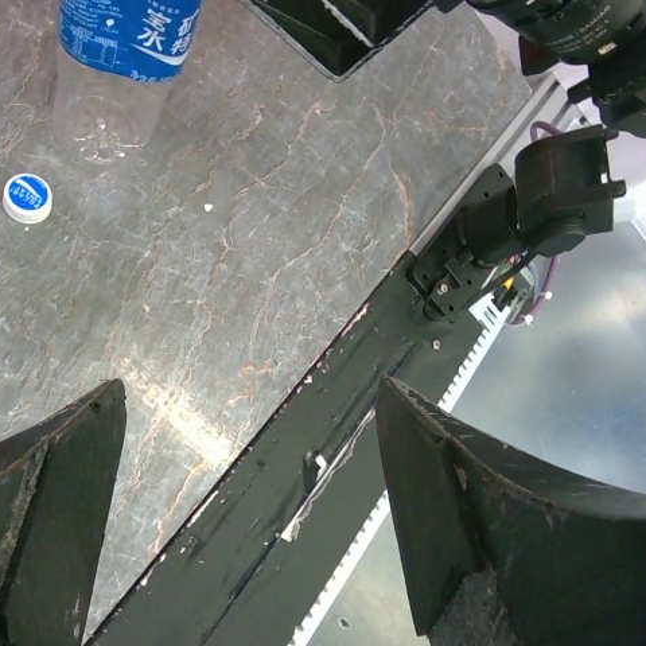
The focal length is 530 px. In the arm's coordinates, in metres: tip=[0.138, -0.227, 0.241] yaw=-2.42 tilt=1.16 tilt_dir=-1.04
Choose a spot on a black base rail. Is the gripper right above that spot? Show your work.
Black base rail: pixel (331, 405)
Going straight down, the gripper lands at: (111, 433)
Gap right in the image ≈ 0.175 m
Gap up in the image ≈ 0.026 m
Image right, in the arm's axes = (cos(yaw), sin(yaw)) = (cos(-2.42), sin(-2.42)) = (-0.751, -0.661)
Image up, in the arm's axes = (-sin(yaw), cos(yaw)) = (0.661, -0.751)
Move = gap right × image right + gap up × image up = 0.175 × (-0.751, -0.661) + 0.026 × (0.661, -0.751) = (-0.114, -0.135) m
Target = tip + move = (0.138, -0.227) + (-0.114, -0.135) = (0.024, -0.362) m
Length of the move = √((-0.114)² + (-0.135)²) = 0.177 m
Lined up (within 0.02 m)? 0.177 ≥ 0.02, so no
